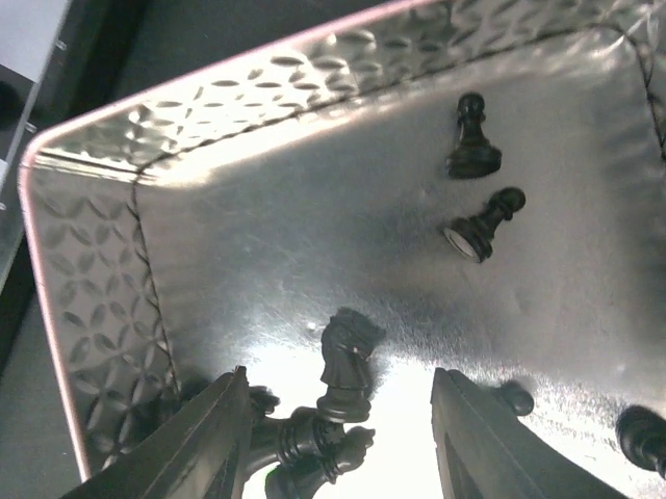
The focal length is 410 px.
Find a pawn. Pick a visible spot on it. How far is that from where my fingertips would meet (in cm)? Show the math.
Where the fingertips would meet: pixel (340, 392), depth ≈ 9.6 cm
Pawn: pixel (475, 158), depth ≈ 12.1 cm
Forward = object depth - fingertip depth = 12.1 - 9.6 = 2.5 cm
Right of the fingertips ≈ 4.1 cm
Down from the fingertips ≈ -6.1 cm
Distance = √(forward² + right² + down²) = √(2.5² + 4.1² + (-6.1)²) = 7.8 cm
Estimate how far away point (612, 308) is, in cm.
12.0
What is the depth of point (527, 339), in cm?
12.5
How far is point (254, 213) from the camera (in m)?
0.143
